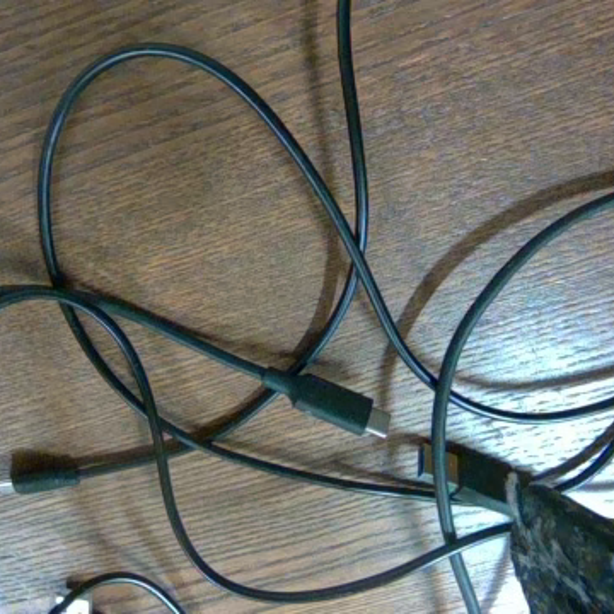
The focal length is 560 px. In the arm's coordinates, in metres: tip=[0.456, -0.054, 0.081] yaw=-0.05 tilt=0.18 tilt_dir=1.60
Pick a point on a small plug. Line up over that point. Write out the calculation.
Small plug: at (323, 399)
Going straight down, the gripper lands at: (257, 346)
Error right in the picture ≈ 0.021 m
Error up in the picture ≈ -0.014 m
Picture right, in the arm's axes = (cos(yaw), sin(yaw)) = (cos(-0.05), sin(-0.05)) = (0.999, -0.050)
Picture up, in the arm's axes = (-sin(yaw), cos(yaw)) = (0.050, 0.999)
Move = error right · picture right + error up · picture up = 0.021 · (0.999, -0.050) + (-0.014) · (0.050, 0.999) = (0.020, -0.015) m
Target = tip + move = (0.456, -0.054) + (0.020, -0.015) = (0.476, -0.069) m
Distance to move = √(0.020² + (-0.015)²) = 0.025 m
Lined up already (within 0.02 m)? 0.025 ≥ 0.02, so no
